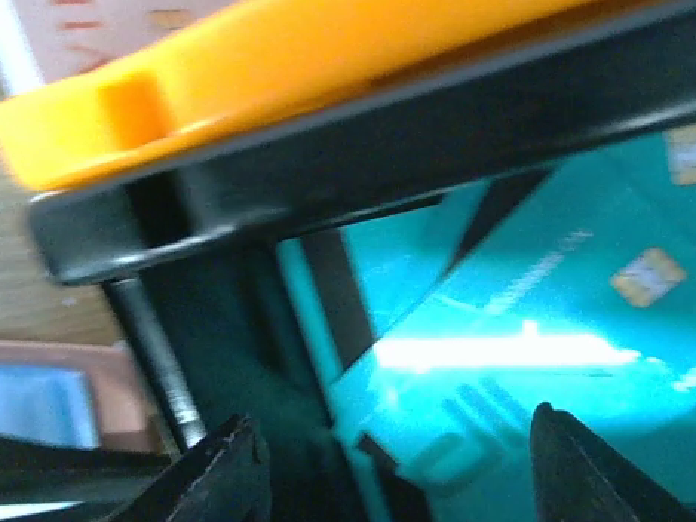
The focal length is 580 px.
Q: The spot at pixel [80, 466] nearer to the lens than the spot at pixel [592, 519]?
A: no
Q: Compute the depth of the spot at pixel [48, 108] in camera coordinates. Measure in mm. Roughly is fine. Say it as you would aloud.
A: seventy-two millimetres
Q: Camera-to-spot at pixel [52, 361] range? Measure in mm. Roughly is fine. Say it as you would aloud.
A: one hundred seventy-nine millimetres
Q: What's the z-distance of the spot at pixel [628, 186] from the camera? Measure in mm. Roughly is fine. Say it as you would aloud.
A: one hundred six millimetres
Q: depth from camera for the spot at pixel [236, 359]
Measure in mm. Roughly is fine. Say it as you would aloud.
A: one hundred eighteen millimetres
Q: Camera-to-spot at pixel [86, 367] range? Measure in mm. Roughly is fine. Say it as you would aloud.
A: one hundred seventy-six millimetres
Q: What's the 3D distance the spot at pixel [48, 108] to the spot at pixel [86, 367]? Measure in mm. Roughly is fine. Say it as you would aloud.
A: one hundred twenty-two millimetres
